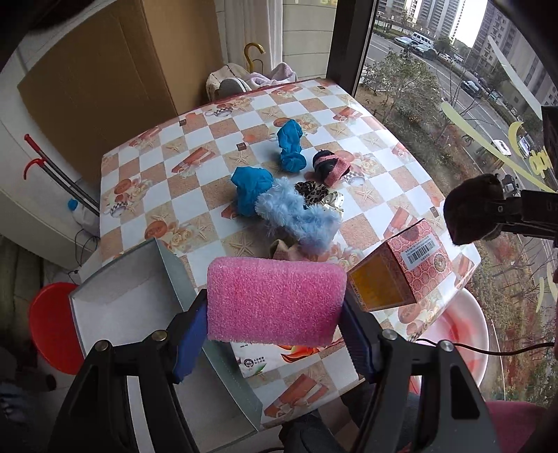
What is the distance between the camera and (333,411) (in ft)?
1.944

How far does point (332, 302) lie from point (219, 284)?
5.6 cm

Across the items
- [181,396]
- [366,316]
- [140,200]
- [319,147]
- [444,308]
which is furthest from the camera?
[319,147]

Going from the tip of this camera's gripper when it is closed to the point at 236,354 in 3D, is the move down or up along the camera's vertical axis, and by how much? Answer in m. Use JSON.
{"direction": "down", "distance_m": 0.113}

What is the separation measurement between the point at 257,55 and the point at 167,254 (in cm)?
89.3

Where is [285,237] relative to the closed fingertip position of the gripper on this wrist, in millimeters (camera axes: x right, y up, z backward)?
(18, 35, -186)

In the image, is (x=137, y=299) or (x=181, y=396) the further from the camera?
(x=137, y=299)

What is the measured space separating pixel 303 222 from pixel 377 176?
9.97 inches

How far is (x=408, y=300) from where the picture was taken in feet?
0.636

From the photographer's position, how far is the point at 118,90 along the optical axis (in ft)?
1.398

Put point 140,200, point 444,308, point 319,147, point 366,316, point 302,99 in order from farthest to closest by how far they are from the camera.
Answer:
1. point 302,99
2. point 319,147
3. point 140,200
4. point 444,308
5. point 366,316

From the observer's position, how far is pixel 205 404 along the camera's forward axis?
0.825ft

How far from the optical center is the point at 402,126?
3.306ft

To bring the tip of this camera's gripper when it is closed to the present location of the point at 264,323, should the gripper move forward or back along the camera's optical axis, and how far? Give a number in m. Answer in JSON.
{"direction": "back", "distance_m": 0.032}

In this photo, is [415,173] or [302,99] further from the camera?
[302,99]

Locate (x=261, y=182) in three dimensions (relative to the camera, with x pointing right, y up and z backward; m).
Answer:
(-0.021, 0.092, -0.347)

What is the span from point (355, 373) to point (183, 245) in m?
0.364

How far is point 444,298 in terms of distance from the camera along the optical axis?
31.2cm

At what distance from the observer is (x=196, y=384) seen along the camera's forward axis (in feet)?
0.869

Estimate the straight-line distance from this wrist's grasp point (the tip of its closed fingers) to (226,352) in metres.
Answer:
0.211

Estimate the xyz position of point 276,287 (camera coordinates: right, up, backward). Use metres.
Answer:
(0.001, -0.023, -0.099)

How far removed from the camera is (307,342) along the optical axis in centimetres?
10.1

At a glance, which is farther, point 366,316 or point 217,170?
point 217,170

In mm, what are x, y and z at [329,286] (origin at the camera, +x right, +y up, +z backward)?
(27, -24, -99)

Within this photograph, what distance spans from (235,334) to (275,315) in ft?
0.076

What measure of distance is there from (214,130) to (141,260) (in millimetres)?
361

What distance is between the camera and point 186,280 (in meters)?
0.313
